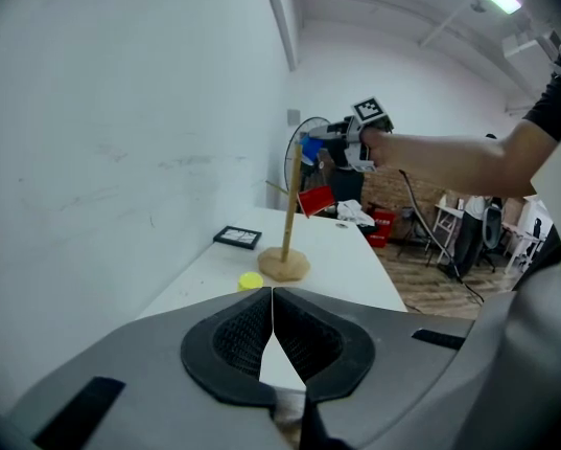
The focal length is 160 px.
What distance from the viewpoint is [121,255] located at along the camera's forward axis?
20.4cm

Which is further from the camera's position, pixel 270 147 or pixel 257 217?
pixel 270 147

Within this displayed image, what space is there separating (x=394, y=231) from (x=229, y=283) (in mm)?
2681

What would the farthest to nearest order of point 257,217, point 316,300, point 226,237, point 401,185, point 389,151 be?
1. point 401,185
2. point 257,217
3. point 226,237
4. point 389,151
5. point 316,300

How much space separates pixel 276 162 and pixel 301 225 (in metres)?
0.87

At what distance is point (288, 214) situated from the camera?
41.3 cm

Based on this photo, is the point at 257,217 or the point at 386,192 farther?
the point at 386,192

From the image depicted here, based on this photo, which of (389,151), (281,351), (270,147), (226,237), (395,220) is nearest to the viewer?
(281,351)

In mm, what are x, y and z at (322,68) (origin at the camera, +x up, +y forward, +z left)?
(1896, 1400, -560)

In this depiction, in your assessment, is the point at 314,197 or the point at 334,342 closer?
the point at 334,342

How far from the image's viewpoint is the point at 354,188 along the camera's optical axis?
6.376ft

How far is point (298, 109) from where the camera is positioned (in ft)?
5.37

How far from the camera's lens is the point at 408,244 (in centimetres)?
221.6

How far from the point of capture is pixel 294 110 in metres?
1.57

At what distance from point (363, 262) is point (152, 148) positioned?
2.228 ft

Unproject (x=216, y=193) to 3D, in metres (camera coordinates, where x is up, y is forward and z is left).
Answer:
(0.109, 0.512, 0.220)

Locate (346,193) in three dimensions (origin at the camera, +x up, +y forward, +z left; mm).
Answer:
(399, 1942, -848)

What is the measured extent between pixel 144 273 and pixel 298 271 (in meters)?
0.38

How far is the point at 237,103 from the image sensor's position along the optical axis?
506mm

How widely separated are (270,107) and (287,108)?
2.914 ft

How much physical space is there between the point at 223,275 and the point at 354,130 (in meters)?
0.48

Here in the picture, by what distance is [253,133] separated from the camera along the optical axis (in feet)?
2.41

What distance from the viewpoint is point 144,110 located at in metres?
0.18
